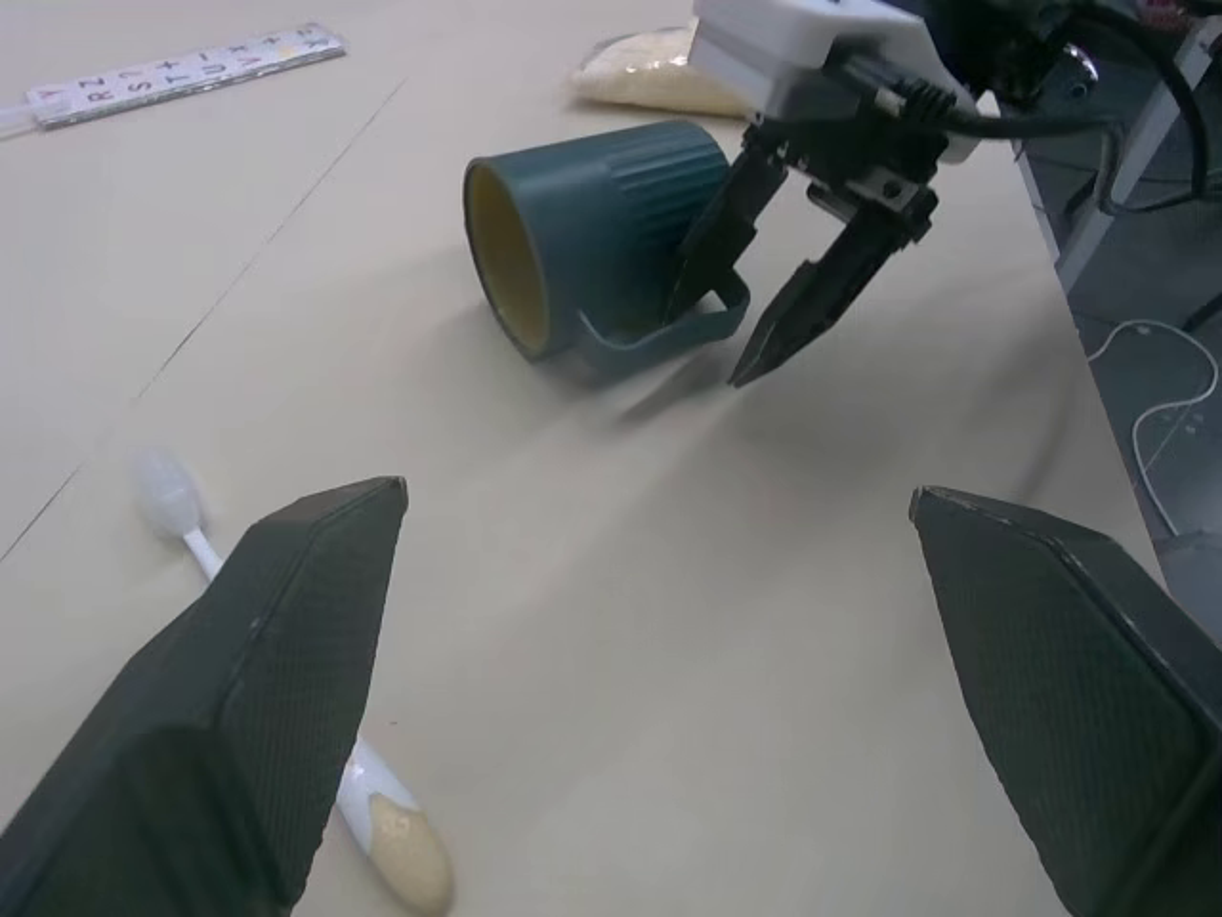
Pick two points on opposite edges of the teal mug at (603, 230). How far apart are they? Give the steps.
Physical span ≈ 9.1 cm
Opposite edges: (585, 138), (631, 373)
Span in pixels = sqrt((631 - 585)^2 + (373 - 138)^2) = 239 px
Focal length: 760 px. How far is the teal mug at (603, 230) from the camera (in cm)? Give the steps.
Distance = focal length * physical span / span in pixels = 760 * 9.1 / 239 = 28.9 cm
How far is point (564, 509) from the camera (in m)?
0.271
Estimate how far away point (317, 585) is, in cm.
7.1
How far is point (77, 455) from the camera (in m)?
0.288
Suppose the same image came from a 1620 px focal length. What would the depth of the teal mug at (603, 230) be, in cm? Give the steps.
Distance = focal length * physical span / span in pixels = 1620 * 9.1 / 239 = 61.7 cm
